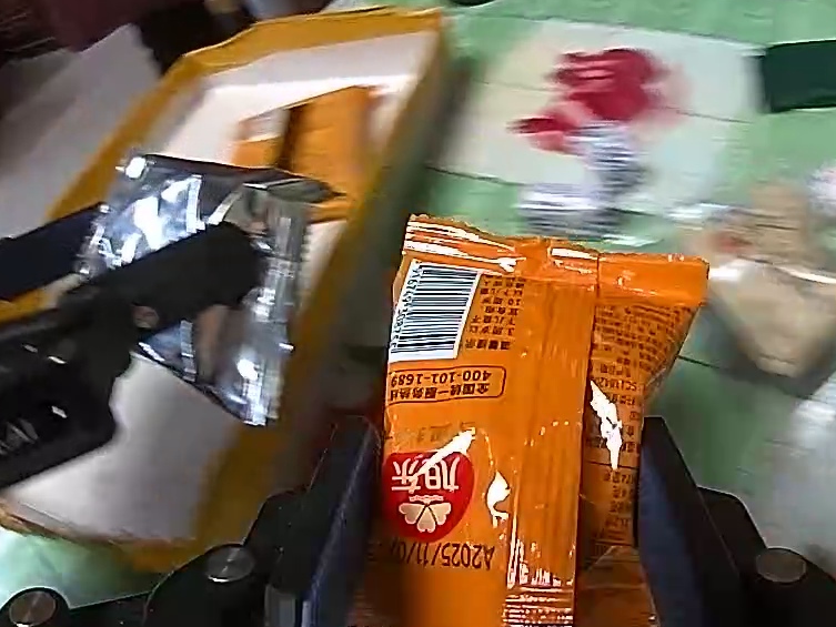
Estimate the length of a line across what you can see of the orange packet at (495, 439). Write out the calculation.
Real span ≈ 3.3 cm
Opposite edges: (385, 425), (580, 450)
Apparent span = √((580 - 385)² + (450 - 425)²) = 197 px
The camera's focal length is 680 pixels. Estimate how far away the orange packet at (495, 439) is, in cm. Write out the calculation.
Distance from the camera = focal length · real span / apparent span = 680 · 3.3 / 197 = 11.4 cm
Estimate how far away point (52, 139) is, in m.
2.343
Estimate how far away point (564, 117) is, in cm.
32.8
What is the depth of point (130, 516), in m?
0.225
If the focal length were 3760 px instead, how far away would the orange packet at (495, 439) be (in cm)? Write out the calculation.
Distance from the camera = focal length · real span / apparent span = 3760 · 3.3 / 197 = 63.0 cm
